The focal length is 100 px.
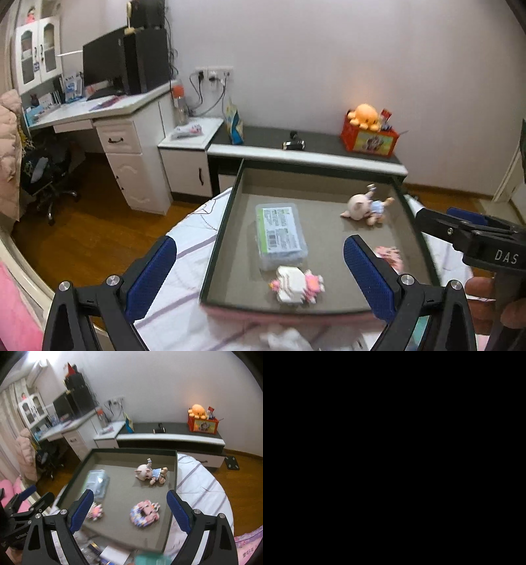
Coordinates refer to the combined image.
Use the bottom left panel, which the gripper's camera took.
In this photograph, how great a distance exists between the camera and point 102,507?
237 mm

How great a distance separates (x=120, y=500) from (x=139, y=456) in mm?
133

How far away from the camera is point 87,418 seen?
1.028 metres

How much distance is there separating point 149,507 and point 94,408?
134.9 centimetres

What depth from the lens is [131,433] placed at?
107.8 cm

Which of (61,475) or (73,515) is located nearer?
(73,515)

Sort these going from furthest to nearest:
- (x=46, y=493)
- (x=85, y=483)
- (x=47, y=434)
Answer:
1. (x=47, y=434)
2. (x=85, y=483)
3. (x=46, y=493)

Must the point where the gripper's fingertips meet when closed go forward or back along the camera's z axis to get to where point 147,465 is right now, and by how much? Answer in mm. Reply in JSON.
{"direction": "forward", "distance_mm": 115}

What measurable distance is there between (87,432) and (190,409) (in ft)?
3.925

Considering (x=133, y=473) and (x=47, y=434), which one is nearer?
(x=133, y=473)

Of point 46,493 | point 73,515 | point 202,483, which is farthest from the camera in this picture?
point 202,483

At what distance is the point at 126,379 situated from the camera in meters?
0.837

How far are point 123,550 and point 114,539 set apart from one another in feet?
0.112

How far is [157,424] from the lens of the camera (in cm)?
108.6

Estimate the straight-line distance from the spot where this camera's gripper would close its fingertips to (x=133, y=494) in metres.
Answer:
0.125

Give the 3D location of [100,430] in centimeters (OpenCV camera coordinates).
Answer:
(-38.4, -45.0, 126.2)

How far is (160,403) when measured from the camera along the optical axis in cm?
96.1

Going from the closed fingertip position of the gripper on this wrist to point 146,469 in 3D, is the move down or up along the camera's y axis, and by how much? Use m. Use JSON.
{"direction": "up", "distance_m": 0.023}

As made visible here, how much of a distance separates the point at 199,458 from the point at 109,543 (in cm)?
105.1

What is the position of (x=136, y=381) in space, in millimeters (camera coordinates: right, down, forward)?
(80, -902, 832)

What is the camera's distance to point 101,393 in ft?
3.413

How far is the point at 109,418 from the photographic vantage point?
1.307 metres

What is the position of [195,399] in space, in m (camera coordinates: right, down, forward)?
(0.721, -0.694, 0.762)

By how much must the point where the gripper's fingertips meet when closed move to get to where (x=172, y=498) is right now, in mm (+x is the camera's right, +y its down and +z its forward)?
(43, -1, -34)

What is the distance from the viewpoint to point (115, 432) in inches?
43.81

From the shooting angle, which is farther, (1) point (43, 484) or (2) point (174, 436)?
(1) point (43, 484)

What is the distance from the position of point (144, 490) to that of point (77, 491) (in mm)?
205
